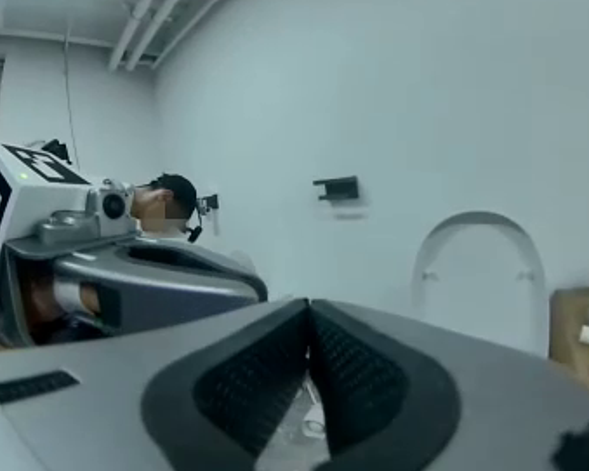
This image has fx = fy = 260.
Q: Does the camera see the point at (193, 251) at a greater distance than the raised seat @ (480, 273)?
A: No
